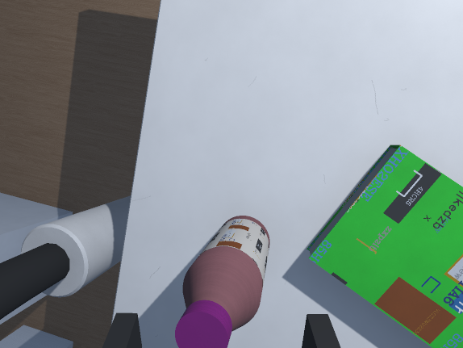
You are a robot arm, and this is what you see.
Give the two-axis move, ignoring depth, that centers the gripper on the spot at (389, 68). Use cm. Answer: right 15.5 cm / up 10.1 cm
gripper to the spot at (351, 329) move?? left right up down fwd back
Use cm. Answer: right 13.5 cm / down 15.4 cm / forward 13.5 cm
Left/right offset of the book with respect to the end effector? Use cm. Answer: right 17.3 cm
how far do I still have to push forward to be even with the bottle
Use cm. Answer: approximately 4.6 cm
